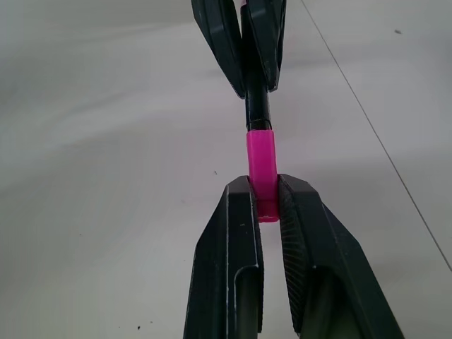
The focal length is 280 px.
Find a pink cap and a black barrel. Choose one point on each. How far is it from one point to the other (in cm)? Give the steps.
Pink cap: at (260, 164), depth: about 9.6 cm
Black barrel: at (258, 114), depth: about 10.6 cm
Gap across the image: about 1.9 cm
Depth gap = 10.6 - 9.6 = 1.0 cm
Straight-line distance = sqrt(gap across the image^2 + depth gap^2) = sqrt(1.9^2 + 1.0^2) = 2.1 cm
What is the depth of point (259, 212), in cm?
9.3
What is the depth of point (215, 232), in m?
0.068
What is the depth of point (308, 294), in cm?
6.3
